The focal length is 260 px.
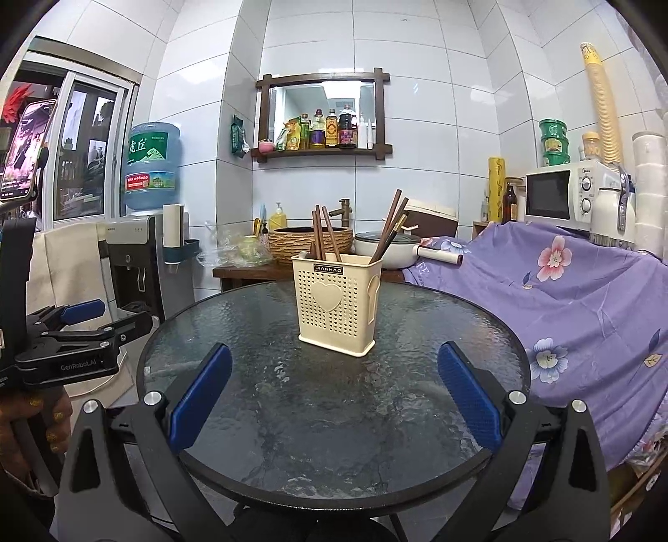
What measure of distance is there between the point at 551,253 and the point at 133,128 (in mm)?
1697

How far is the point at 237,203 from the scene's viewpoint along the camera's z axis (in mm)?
1237

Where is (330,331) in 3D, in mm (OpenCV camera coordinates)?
(-4, 105, 425)

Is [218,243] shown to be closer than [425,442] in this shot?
No

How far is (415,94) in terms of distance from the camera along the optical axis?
1185 mm

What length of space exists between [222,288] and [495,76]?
6.580 feet

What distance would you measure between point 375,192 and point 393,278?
59.9cm

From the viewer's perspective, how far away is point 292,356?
0.412 m

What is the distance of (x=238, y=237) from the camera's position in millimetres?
1103

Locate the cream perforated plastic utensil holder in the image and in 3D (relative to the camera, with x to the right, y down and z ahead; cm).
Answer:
[337, 302], at (0.6, 5.3, 40.4)

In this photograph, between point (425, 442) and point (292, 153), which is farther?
point (292, 153)

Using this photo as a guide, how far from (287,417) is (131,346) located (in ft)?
3.783

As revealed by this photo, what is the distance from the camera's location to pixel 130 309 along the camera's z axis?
35.20 inches

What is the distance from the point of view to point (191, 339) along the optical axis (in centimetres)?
44.3

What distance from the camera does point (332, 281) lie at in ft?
1.307

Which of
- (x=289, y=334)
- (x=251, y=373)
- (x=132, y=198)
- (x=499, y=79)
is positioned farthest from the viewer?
(x=499, y=79)

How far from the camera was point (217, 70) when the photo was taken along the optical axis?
0.877 m

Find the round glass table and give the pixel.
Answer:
(251, 417)

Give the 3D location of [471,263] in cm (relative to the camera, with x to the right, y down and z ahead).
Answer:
(50.4, -2.0, 84.4)
